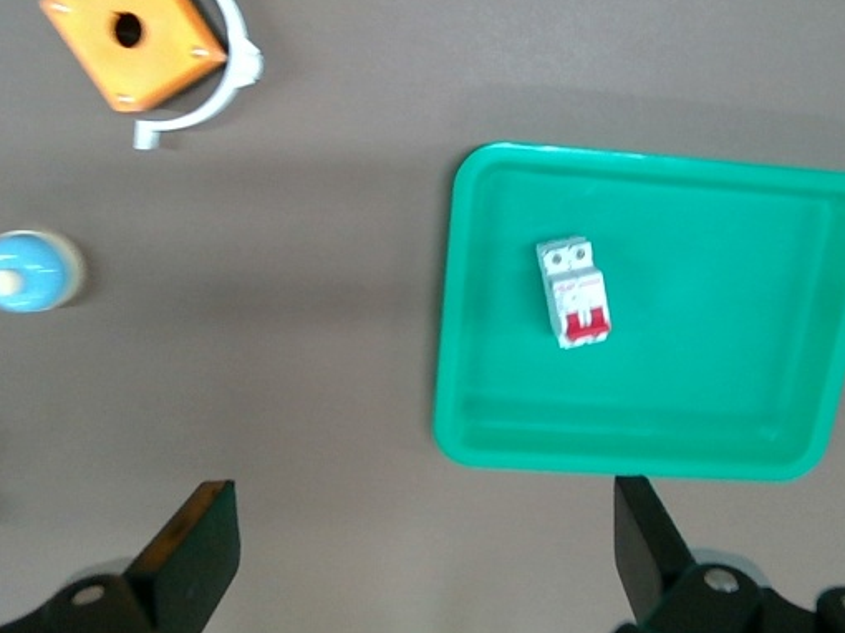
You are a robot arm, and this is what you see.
side offset from the jaws to the green tray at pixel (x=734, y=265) (m) = right by 0.230
gripper approach offset of the green tray (m) = 0.356
hand-cam up/down offset from the gripper axis to the green tray (m) = up by 0.010
